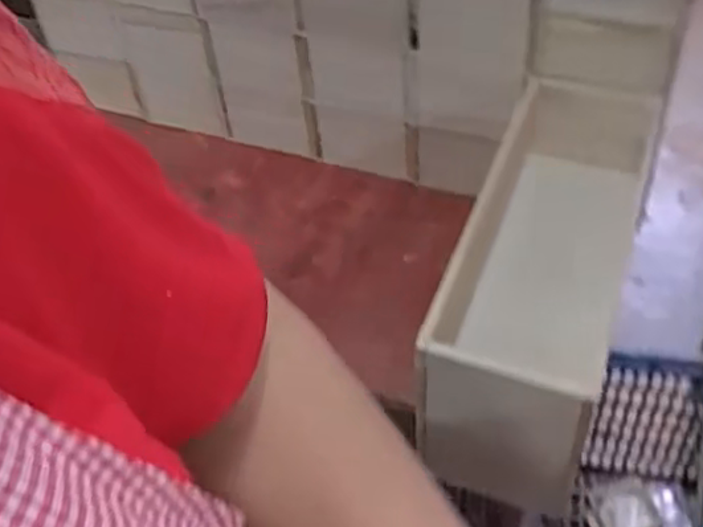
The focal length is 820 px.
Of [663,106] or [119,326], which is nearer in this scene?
[119,326]

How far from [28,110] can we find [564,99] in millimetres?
650

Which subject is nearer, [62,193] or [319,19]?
[62,193]

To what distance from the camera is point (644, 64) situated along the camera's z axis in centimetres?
73.4

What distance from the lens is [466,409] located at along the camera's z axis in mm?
625

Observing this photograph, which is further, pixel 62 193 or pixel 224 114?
pixel 224 114

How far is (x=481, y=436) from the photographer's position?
2.091ft

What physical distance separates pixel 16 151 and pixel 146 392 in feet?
0.29

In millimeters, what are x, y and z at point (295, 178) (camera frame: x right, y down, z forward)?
(-69, -106, 1005)

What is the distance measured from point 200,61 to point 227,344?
28.55 inches

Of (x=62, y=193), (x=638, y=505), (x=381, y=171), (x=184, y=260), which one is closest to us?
(x=62, y=193)

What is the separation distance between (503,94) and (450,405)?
1.121ft

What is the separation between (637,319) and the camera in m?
1.45

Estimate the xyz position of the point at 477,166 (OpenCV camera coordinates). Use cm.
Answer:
(13.8, -10.8, 89.7)

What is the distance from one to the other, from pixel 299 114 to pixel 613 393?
53.9 centimetres

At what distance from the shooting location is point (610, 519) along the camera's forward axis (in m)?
1.17

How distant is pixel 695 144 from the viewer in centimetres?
167.0

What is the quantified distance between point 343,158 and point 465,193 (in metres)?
0.15

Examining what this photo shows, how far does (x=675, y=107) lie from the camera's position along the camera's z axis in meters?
1.66

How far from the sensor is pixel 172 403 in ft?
0.92

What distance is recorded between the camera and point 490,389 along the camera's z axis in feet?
1.98

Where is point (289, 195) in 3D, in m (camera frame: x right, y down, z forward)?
(-0.075, -0.083, 0.979)

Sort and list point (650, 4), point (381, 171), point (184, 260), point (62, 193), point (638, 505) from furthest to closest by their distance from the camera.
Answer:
1. point (638, 505)
2. point (381, 171)
3. point (650, 4)
4. point (184, 260)
5. point (62, 193)
